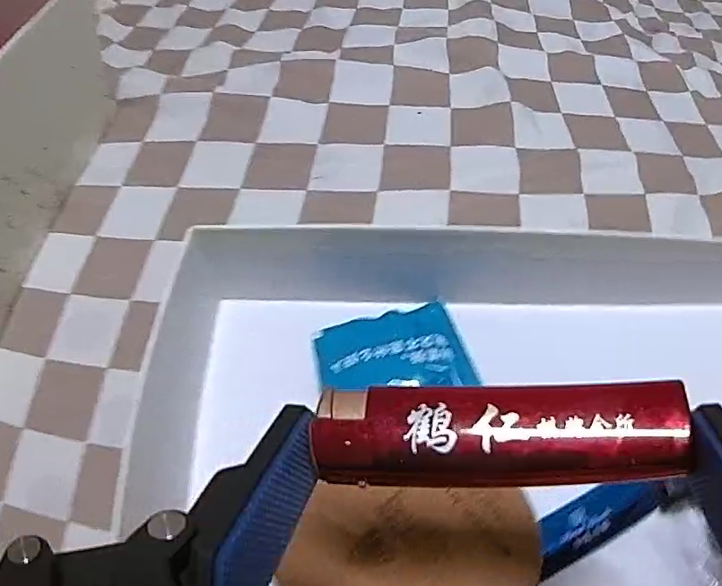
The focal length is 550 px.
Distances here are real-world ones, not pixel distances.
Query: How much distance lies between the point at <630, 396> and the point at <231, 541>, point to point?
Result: Somewhere around 81 millimetres.
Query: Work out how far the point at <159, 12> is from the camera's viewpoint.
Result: Roughly 428 millimetres.
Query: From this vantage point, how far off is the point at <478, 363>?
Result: It's roughly 240 millimetres from the lens.
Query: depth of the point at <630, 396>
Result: It's roughly 101 millimetres from the lens.
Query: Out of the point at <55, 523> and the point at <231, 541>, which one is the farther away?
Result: My answer is the point at <55, 523>.
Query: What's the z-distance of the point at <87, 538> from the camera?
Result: I'd estimate 201 millimetres.
